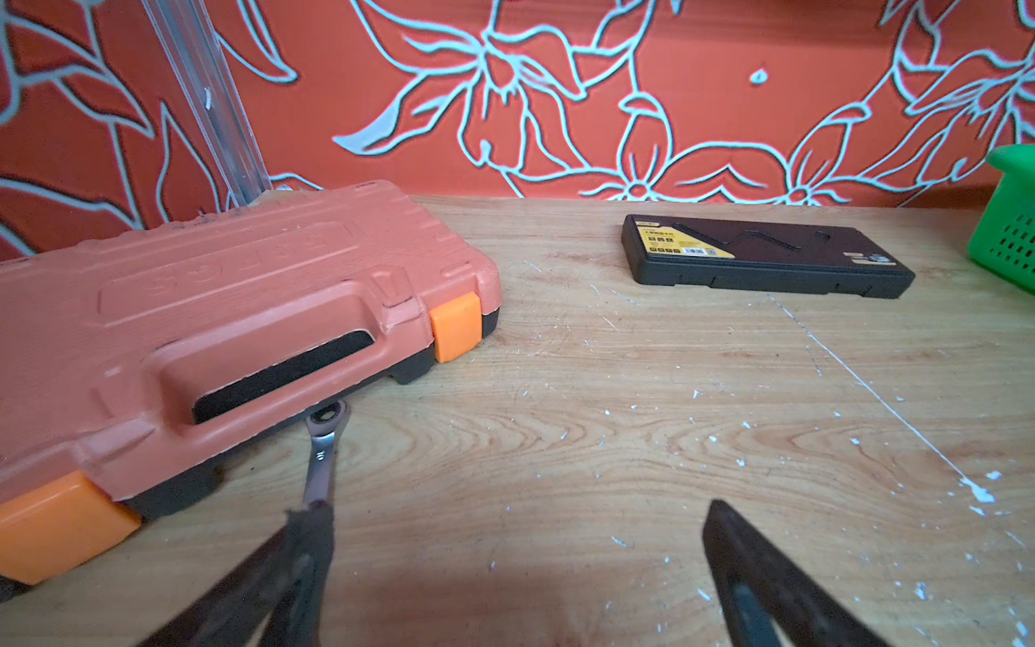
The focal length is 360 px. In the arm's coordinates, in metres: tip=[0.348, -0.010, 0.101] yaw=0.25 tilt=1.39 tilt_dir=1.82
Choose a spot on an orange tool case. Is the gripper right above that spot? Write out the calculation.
Orange tool case: pixel (178, 335)
Going straight down, the gripper lands at: (518, 625)
Error right in the image ≈ -0.165 m
Error up in the image ≈ 0.086 m
Image right, in the arm's axes = (cos(yaw), sin(yaw)) = (cos(0.25), sin(0.25)) = (0.969, 0.247)
Image up, in the arm's axes = (-sin(yaw), cos(yaw)) = (-0.247, 0.969)
Move = error right × image right + error up × image up = -0.165 × (0.969, 0.247) + 0.086 × (-0.247, 0.969) = (-0.181, 0.043) m
New position = tip + move = (0.348, -0.010) + (-0.181, 0.043) = (0.167, 0.033) m
Distance to move = √((-0.181)² + 0.043²) = 0.186 m
Lined up (within 0.02 m)? 0.186 ≥ 0.02, so no
